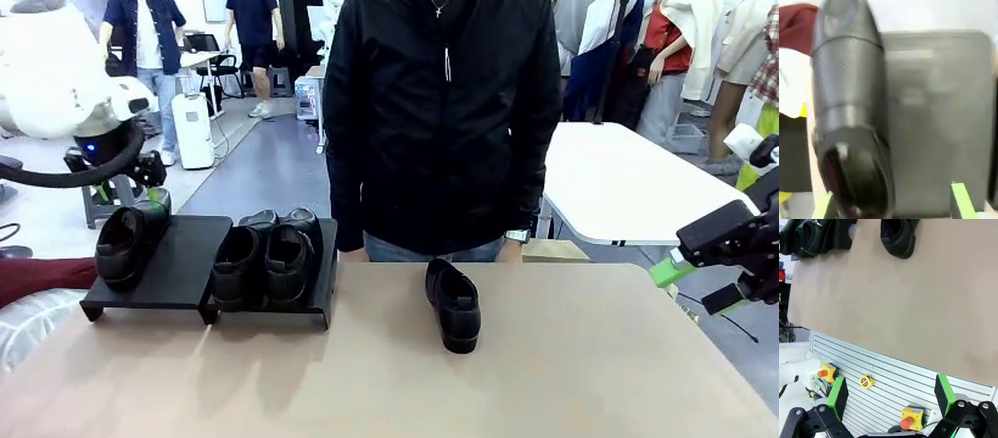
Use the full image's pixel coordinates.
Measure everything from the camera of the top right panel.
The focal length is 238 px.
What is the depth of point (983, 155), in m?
0.292
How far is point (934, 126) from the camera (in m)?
0.287
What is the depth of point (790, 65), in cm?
69.0
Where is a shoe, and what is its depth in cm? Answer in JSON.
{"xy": [850, 101], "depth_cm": 21.2}
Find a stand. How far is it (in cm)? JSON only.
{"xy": [942, 120], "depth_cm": 28.5}
